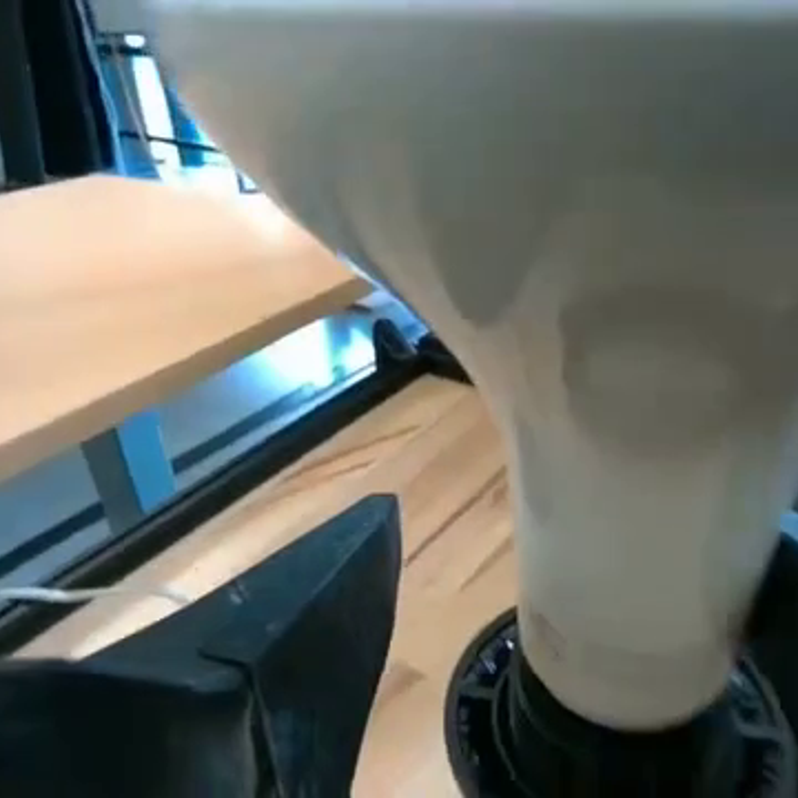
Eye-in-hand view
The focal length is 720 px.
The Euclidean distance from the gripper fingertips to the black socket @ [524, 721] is 2.9cm.
